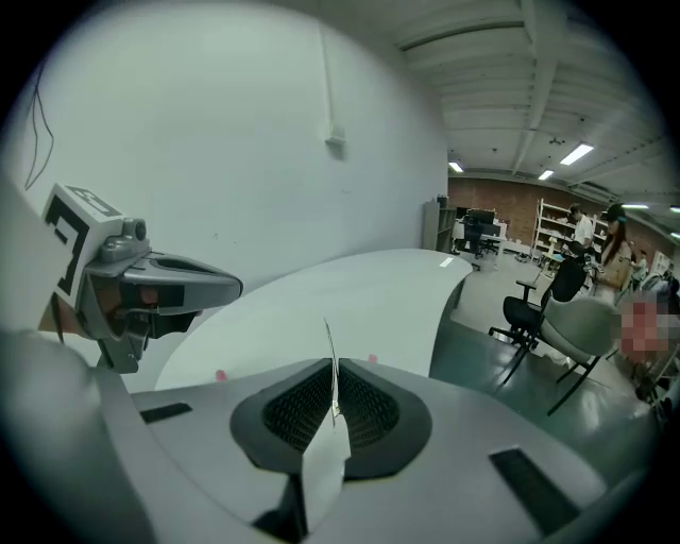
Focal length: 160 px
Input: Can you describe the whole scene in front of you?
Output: I see a white table against a plain pale wall, with parts of a gripper close to the camera. To the right is a large room with chairs, shelves, desks and a few people under bright ceiling lights.
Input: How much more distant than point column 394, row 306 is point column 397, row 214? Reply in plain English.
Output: I'd say 25.8 inches.
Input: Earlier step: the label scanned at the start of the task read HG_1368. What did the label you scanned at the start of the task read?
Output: The label read HG_1368.
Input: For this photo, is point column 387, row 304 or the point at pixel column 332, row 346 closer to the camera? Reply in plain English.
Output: Going with the point at pixel column 332, row 346.
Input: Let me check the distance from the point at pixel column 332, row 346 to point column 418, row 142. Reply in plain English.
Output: I'd say 62.7 inches.
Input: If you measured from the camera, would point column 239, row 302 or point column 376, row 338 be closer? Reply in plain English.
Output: Point column 376, row 338, I think.
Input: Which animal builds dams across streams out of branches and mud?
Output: The beaver
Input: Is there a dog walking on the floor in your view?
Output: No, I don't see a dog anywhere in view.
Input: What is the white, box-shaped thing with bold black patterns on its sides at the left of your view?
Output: It is a block with black-and-white square markers on its faces, like those used for tracking.
